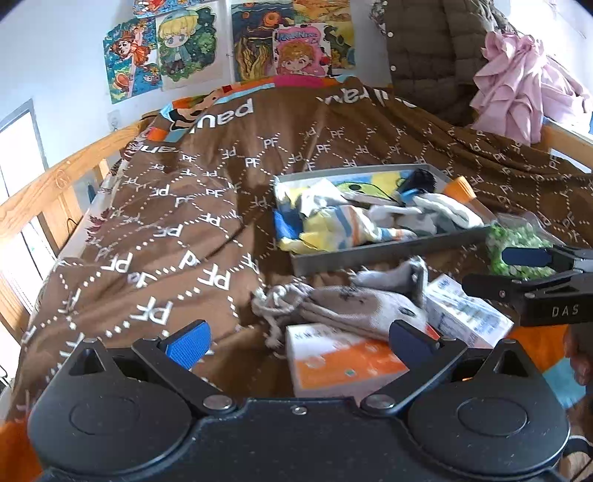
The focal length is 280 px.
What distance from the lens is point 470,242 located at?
370 millimetres

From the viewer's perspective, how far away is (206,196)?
44.2 centimetres

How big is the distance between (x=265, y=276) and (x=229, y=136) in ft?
1.38

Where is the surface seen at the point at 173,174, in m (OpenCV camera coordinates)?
(-0.236, -0.151, 0.464)

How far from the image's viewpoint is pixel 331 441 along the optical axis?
4.8 centimetres

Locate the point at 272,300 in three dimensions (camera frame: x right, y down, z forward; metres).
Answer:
(-0.028, 0.045, 0.282)

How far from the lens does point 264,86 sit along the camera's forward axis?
696mm

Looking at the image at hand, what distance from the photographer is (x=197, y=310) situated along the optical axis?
0.24 metres

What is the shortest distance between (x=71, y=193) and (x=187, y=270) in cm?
38.9

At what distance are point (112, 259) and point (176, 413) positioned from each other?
0.28 m

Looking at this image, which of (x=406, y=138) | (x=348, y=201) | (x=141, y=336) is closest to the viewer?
(x=141, y=336)

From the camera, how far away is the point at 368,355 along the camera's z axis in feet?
0.64

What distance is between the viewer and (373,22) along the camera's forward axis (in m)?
0.88

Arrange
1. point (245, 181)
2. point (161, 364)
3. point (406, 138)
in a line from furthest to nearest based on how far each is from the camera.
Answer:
point (406, 138) → point (245, 181) → point (161, 364)

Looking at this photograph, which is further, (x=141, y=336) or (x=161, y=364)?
(x=141, y=336)

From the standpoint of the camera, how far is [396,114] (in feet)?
2.09

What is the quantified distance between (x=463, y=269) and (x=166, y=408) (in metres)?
0.40

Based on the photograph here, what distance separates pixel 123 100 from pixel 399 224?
3.923 feet

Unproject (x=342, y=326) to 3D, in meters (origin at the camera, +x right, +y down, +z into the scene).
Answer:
(0.035, 0.059, 0.225)

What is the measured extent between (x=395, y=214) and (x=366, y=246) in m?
0.07

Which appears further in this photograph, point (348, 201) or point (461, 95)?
point (461, 95)

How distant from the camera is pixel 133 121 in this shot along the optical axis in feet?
3.06

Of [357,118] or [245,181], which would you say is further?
[357,118]
